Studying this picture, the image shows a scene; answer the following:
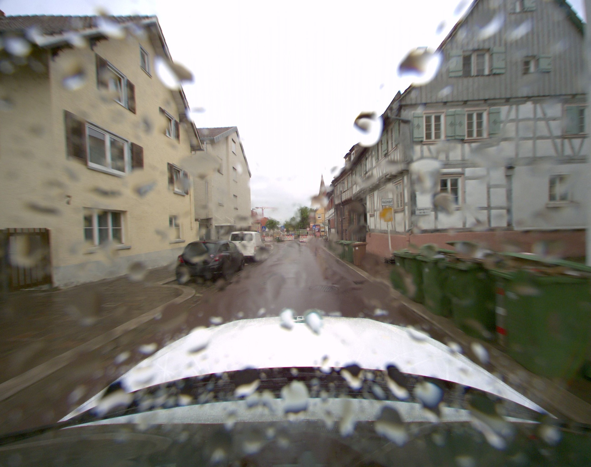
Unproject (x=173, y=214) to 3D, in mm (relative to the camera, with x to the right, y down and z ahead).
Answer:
(-6985, -988, 12274)

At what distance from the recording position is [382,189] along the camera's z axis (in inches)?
501

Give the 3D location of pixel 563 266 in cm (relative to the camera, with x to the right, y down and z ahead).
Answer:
(271, 35, 226)

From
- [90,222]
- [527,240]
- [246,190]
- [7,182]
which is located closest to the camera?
[7,182]

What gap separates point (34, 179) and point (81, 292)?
11.7ft

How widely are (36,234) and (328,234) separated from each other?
33423mm

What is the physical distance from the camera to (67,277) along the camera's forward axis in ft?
22.0

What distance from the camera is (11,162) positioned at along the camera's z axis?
642cm

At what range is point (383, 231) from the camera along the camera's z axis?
1298 centimetres

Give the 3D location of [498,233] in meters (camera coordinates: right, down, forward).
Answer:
(8.03, 0.04, 8.91)

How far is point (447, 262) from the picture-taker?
3462 millimetres

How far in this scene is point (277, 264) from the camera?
38.8 ft

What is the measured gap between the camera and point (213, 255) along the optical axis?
24.6ft

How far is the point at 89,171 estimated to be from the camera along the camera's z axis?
24.5 feet

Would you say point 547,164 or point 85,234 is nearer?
point 85,234

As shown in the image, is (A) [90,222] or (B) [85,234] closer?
(B) [85,234]

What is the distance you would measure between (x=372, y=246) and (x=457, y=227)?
5991 millimetres

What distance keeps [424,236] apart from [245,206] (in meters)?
21.4

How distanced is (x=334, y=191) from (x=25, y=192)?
78.6 feet

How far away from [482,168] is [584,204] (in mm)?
5146

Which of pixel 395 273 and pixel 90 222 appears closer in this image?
pixel 395 273

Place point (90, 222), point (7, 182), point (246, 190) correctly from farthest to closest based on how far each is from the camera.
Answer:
point (246, 190) > point (90, 222) > point (7, 182)

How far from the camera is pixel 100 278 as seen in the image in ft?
25.4
